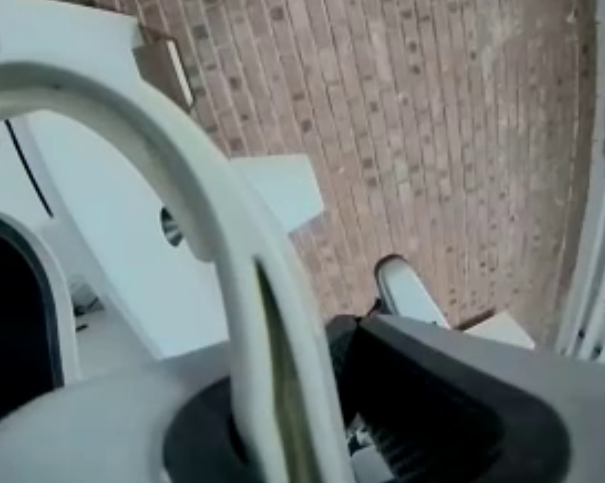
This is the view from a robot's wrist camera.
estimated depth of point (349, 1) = 83.3 centimeters.
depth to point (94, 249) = 49.8 centimeters.
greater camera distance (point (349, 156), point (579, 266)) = Point (579, 266).
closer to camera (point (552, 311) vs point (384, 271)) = Point (384, 271).
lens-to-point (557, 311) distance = 202.2 centimeters.
